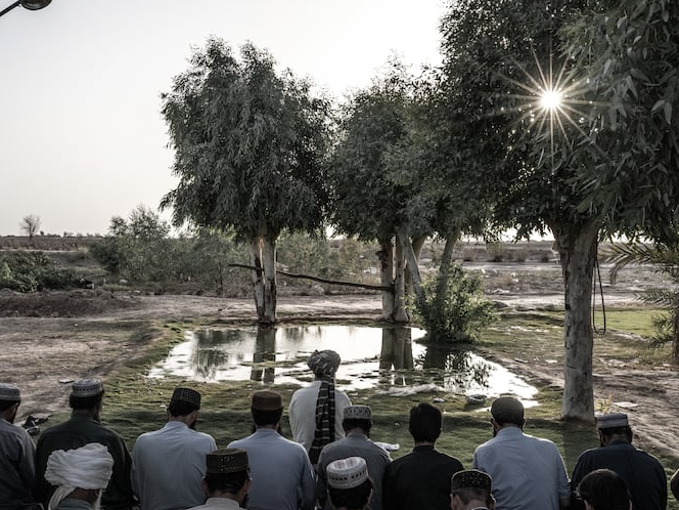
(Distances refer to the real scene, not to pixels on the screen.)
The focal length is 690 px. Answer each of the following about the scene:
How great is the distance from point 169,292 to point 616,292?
1091 inches

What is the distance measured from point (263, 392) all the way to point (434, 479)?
145 centimetres

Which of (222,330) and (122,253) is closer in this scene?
(222,330)

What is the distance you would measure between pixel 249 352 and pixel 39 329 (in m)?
9.84

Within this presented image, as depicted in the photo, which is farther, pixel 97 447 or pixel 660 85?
pixel 660 85

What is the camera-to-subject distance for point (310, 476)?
5047mm

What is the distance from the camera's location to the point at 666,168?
5.75 metres

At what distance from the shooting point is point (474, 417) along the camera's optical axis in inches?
466

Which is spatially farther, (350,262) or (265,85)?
(350,262)

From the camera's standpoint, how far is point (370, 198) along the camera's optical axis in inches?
972

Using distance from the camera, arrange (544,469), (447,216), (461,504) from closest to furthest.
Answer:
1. (461,504)
2. (544,469)
3. (447,216)

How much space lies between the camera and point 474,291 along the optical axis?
2202 cm

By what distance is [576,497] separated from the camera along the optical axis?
5.32 meters

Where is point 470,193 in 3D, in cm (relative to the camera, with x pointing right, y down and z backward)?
(211, -99, -1119)

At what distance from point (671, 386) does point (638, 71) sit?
1104 cm

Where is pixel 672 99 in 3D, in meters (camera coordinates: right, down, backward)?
(2.50, -1.16, -5.30)

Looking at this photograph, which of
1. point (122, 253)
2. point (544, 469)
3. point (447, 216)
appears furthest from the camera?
point (122, 253)

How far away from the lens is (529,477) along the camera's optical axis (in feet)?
16.6

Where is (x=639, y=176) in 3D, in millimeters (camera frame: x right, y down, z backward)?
(2533, -660, -5941)

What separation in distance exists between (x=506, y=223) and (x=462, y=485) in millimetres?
7827

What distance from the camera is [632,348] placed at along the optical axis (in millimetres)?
20353

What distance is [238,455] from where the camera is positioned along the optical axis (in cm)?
385

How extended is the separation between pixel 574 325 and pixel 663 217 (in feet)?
13.9
